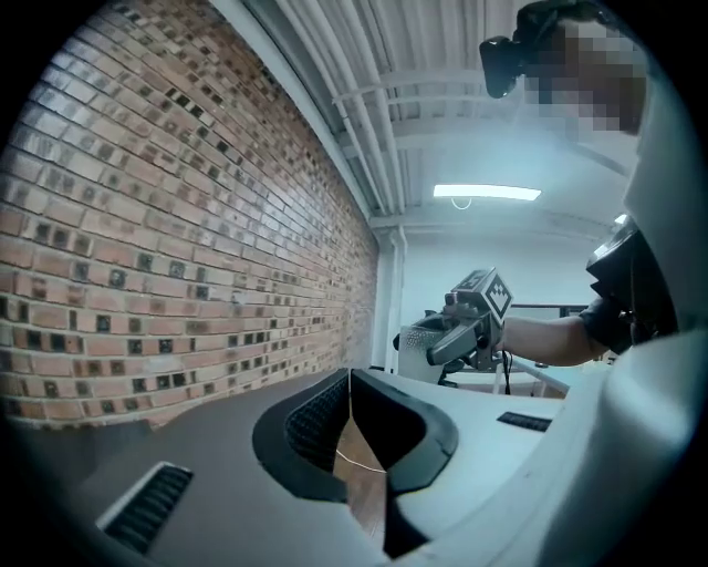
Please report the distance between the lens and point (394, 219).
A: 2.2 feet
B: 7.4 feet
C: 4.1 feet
B
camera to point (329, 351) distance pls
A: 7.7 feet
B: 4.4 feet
B
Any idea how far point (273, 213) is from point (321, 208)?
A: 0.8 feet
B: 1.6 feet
B
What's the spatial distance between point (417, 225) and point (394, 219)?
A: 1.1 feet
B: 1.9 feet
A
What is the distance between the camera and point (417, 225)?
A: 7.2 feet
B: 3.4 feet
A
